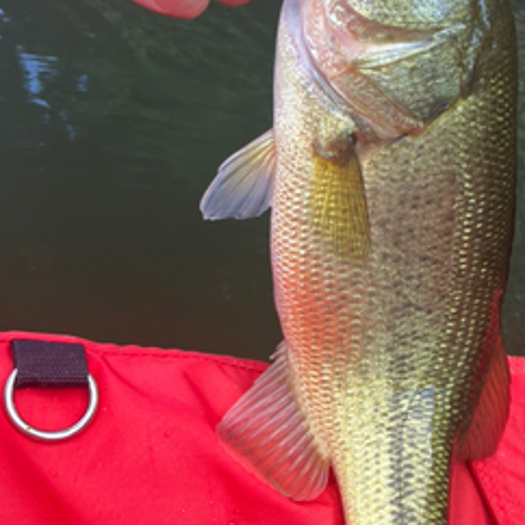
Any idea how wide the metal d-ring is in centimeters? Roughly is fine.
3 cm
